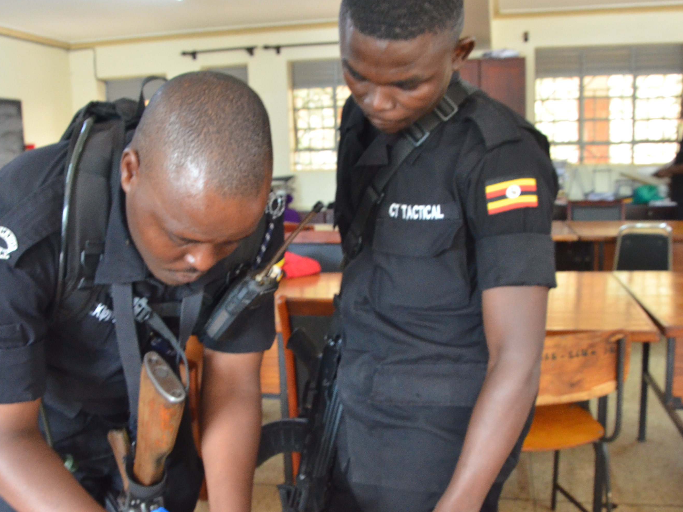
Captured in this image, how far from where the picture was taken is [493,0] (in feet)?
23.8

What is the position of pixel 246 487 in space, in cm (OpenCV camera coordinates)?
(-16, 40, 109)

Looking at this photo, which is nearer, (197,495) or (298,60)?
(197,495)

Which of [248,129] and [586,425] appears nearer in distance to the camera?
[248,129]

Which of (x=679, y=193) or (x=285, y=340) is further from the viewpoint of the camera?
(x=679, y=193)

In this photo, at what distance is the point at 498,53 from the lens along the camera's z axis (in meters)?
7.78

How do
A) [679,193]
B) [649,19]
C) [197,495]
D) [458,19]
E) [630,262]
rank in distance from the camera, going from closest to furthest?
[458,19] → [197,495] → [630,262] → [679,193] → [649,19]

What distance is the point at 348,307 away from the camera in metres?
1.18

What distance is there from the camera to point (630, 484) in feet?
8.38

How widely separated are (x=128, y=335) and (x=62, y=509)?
0.80 ft

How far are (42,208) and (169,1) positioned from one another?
717 cm

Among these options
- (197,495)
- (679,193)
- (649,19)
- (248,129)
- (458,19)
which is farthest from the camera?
(649,19)

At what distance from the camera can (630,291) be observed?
2.54 meters

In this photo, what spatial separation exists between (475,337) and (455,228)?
0.63ft

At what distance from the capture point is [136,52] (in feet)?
29.8

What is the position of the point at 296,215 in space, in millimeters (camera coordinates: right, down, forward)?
(-385, -345, 5412)

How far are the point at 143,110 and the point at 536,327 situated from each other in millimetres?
685

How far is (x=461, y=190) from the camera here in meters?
1.04

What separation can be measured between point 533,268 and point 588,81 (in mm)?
8167

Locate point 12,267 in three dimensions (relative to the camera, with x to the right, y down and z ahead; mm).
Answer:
(-420, 14, 809)

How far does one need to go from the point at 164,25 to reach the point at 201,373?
8.25 meters

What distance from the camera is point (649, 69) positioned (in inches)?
319

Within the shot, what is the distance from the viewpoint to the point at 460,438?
109cm
